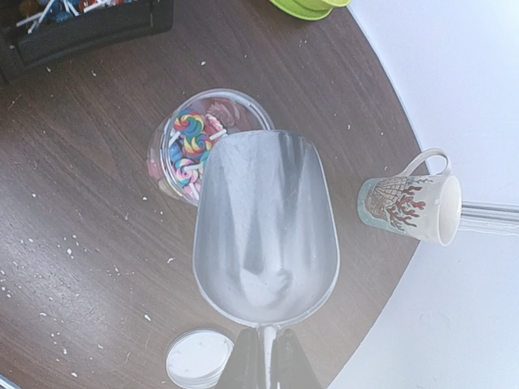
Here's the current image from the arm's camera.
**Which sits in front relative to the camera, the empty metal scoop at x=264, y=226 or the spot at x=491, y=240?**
The empty metal scoop at x=264, y=226

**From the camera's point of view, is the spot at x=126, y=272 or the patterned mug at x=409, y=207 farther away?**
The patterned mug at x=409, y=207

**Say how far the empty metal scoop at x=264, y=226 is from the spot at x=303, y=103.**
Approximately 25.9 cm

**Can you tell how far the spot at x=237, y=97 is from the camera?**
Approximately 18.9 cm

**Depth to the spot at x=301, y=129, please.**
Approximately 33.7 cm

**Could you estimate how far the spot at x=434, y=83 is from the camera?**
Approximately 39.4 cm

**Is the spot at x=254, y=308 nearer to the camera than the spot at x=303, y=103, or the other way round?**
The spot at x=254, y=308

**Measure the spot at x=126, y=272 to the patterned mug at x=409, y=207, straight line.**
Approximately 33.3 cm

